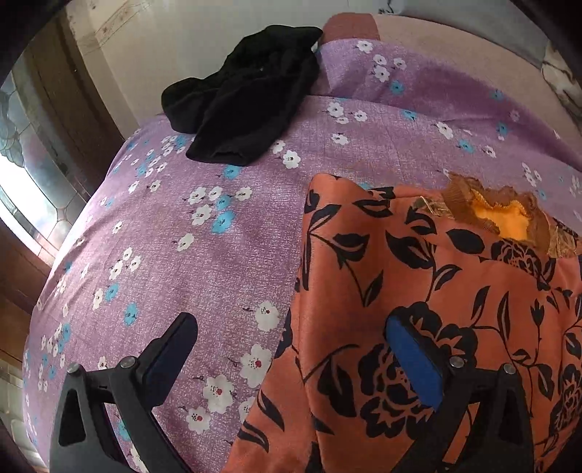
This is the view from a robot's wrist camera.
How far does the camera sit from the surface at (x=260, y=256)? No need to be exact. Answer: 0.17 m
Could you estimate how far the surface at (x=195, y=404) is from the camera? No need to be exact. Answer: 0.11 m
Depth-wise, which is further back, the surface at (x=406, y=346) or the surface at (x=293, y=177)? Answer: the surface at (x=293, y=177)
